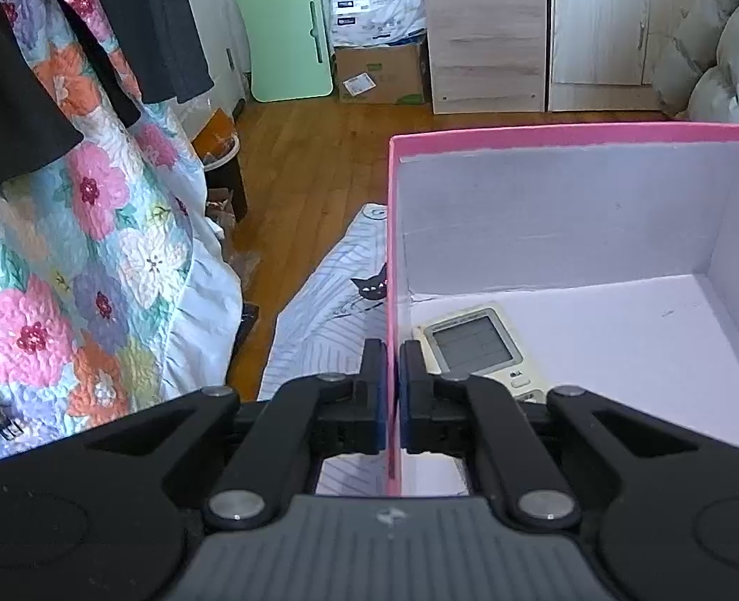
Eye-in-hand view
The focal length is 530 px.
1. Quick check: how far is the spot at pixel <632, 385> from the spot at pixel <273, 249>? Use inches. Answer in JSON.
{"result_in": 54.0}
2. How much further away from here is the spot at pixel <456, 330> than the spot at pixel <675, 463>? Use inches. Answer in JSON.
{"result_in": 8.4}
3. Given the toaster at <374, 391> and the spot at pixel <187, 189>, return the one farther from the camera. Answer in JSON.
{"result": null}
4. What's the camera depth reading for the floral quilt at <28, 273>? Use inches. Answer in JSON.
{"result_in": 23.1}
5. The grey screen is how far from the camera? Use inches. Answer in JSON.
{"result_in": 10.5}
